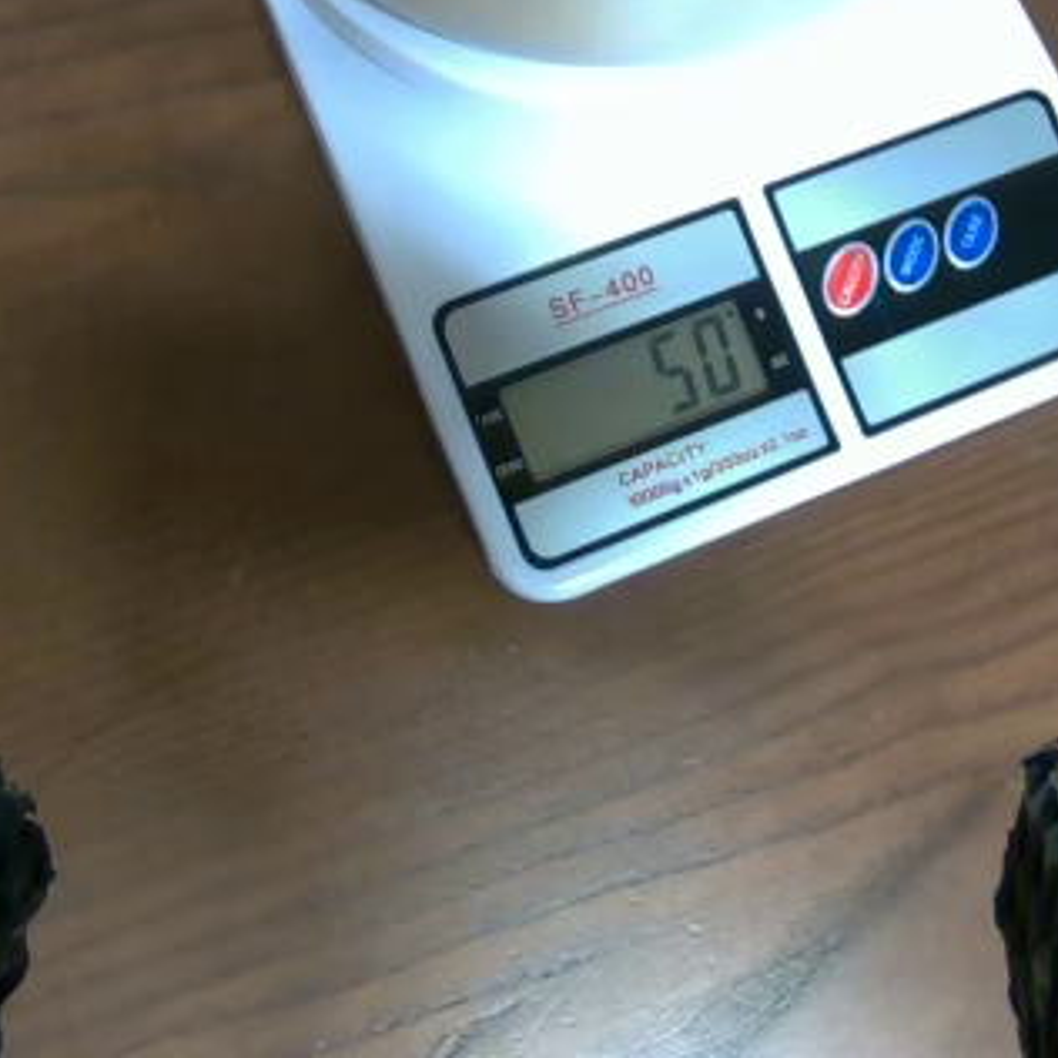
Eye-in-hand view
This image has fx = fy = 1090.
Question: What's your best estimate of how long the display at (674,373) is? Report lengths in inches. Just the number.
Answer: 2

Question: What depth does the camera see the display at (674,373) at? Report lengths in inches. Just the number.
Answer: 9

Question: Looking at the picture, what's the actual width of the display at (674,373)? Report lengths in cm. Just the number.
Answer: 2

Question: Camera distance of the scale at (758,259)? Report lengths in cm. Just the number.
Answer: 22

